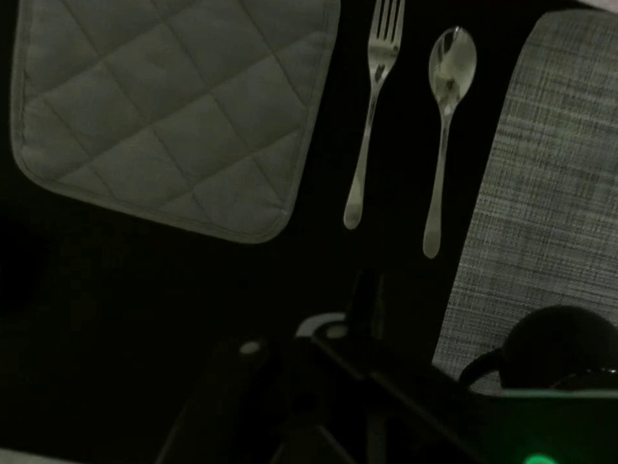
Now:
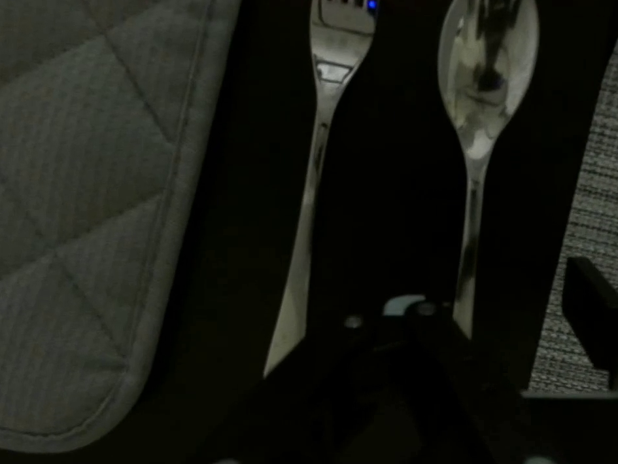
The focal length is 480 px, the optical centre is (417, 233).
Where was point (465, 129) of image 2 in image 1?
[440, 101]
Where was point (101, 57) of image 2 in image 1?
[273, 65]
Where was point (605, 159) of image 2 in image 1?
[511, 117]
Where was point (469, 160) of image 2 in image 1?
[442, 115]
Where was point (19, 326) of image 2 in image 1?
[239, 187]
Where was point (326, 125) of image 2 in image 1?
[374, 103]
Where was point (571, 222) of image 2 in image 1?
[493, 147]
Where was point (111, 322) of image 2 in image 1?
[278, 187]
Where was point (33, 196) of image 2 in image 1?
[244, 129]
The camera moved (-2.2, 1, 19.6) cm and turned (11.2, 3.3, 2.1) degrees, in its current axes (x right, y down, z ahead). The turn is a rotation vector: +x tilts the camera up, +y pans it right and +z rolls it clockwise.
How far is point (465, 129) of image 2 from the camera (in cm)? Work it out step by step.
Same point in image 1: (440, 101)
Lens distortion: small
Without the rotation = (440, 101) rotated by (-11.2, -3.3, -2.1) degrees = (409, 198)
Parallax in y = 198 - 129 = 69 px
Pixels from centre = 198 - 233 = -35 px
Depth = (focal length × move down - pixels from centre × move ahead) / parallax = (480 × 1 - (-35) × 19.6) / 69 = (480 - (-686)) / 69 = 1166 / 69 = 16.9 cm
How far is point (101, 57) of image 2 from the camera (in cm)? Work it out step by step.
Same point in image 1: (273, 65)
Lens distortion: small
Without the rotation = (273, 65) rotated by (-11.2, -3.3, -2.1) degrees = (245, 168)
Parallax in x = 245 - 101 = 144 px
Pixels from centre = 245 - 417 = -172 px
Depth = (focal length × move right - pixels from centre × move ahead) / parallax = (480 × (-2.2) - (-172) × 19.6) / 144 = (-1056 - (-3371.2)) / 144 = 2315.2 / 144 = 16.1 cm
